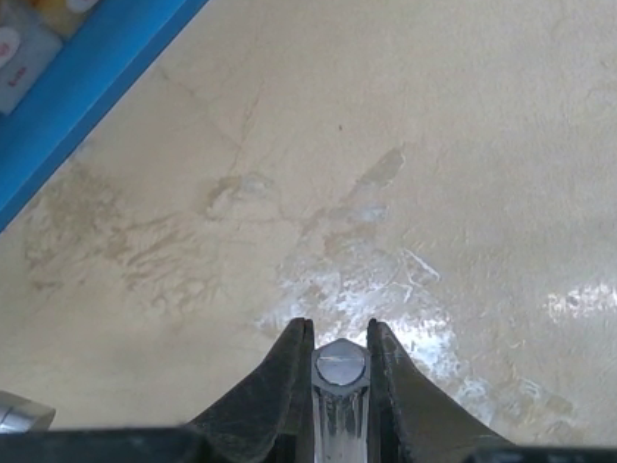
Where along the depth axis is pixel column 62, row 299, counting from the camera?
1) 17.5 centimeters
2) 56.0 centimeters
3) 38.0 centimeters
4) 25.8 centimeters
3
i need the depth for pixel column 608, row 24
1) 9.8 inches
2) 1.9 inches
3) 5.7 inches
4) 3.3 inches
1
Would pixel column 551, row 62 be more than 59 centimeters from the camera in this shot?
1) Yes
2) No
2
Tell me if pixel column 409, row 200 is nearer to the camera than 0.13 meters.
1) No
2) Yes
1
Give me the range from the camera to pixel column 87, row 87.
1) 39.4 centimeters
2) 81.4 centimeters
1
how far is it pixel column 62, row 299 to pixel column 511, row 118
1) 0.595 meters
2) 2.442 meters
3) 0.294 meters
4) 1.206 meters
3
